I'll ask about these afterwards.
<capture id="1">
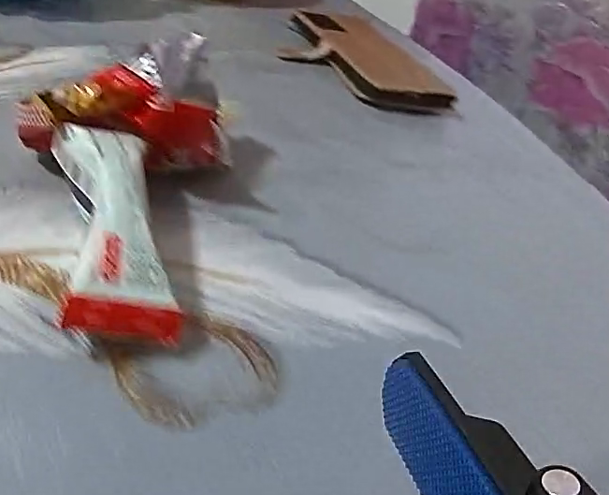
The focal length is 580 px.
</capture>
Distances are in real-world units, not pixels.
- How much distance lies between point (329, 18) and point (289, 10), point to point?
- ~0.060 meters
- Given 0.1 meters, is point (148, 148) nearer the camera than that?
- no
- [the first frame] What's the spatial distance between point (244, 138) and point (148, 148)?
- ~0.097 meters
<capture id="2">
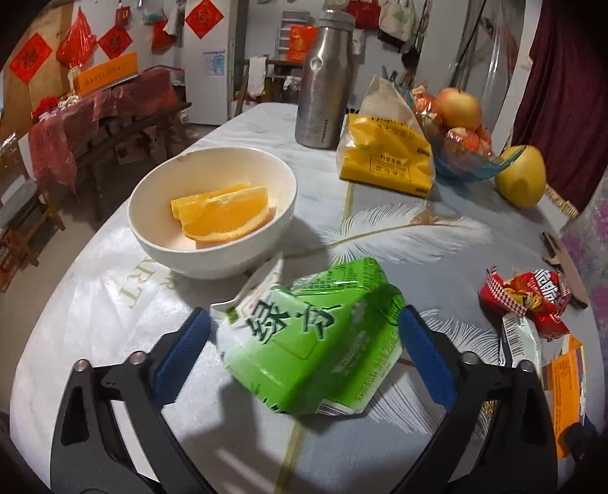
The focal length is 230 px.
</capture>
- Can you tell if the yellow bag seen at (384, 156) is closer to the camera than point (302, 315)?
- no
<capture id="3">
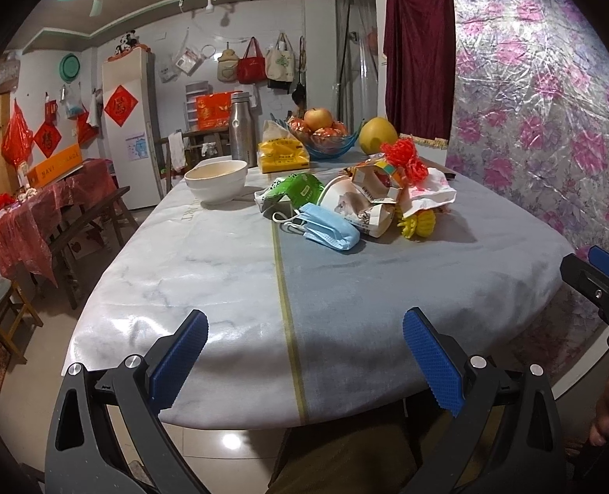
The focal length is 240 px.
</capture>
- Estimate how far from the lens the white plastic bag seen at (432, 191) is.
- ~0.270 meters
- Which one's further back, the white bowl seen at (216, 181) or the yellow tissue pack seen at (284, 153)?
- the yellow tissue pack
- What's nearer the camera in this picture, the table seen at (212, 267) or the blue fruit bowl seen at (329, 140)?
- the table
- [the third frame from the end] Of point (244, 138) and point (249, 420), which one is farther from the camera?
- point (244, 138)
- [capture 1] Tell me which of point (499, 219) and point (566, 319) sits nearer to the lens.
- point (566, 319)
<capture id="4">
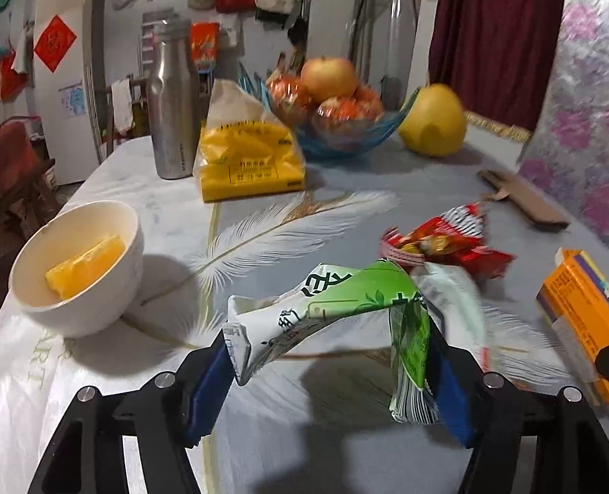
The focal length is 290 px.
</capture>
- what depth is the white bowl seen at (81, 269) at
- ~0.171 meters
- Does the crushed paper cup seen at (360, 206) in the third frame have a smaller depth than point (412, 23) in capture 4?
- yes
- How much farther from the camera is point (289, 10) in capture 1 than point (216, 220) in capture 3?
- 0.205 meters
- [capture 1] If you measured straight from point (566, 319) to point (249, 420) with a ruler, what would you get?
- ~0.194 meters
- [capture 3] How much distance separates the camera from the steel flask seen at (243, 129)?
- ~0.563 meters
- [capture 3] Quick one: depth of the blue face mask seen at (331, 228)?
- ~0.267 meters
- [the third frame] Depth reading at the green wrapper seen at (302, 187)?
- ~0.326 meters
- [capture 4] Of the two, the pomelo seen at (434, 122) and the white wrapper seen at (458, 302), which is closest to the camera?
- the white wrapper
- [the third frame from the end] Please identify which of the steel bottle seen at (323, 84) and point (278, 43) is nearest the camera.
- the steel bottle seen at (323, 84)
